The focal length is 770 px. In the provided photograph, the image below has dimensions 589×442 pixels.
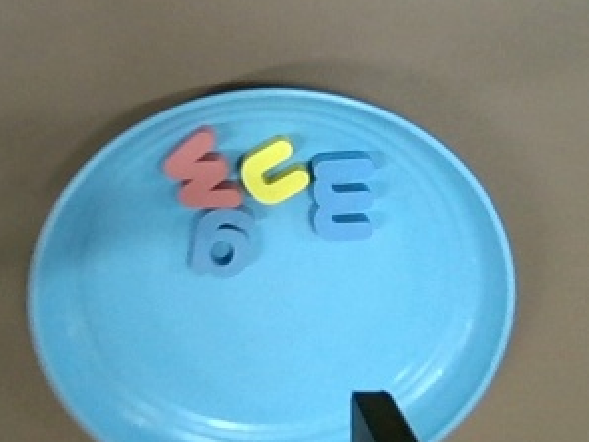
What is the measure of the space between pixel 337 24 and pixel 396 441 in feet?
0.635

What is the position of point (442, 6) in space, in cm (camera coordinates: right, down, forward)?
(5.6, -8.2, 29.6)

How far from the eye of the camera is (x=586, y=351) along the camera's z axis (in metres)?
0.378

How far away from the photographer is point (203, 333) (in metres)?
0.351

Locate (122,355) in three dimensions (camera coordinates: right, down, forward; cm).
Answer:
(-7.8, 6.0, 34.8)

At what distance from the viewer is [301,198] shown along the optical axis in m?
0.325

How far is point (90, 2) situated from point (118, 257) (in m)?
0.110

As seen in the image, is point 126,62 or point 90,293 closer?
point 126,62

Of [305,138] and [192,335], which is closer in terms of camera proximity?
[305,138]

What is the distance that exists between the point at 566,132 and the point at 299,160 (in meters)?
0.107

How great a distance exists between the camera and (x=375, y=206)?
0.331 meters

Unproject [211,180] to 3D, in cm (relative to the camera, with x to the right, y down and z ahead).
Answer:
(-3.4, -1.7, 30.9)

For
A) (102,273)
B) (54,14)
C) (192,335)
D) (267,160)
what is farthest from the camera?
(192,335)

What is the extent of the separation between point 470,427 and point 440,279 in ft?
0.293

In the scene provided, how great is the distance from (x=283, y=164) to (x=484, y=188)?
8.4 cm

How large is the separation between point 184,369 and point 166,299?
1.47 inches

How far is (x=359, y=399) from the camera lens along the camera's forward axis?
0.493ft

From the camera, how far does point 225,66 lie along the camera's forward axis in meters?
0.298

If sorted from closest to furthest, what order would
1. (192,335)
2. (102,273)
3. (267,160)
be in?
1. (267,160)
2. (102,273)
3. (192,335)

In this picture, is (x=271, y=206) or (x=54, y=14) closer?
(x=54, y=14)

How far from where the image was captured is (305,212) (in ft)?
1.077

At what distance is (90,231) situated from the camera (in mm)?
318

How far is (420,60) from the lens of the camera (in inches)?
12.02
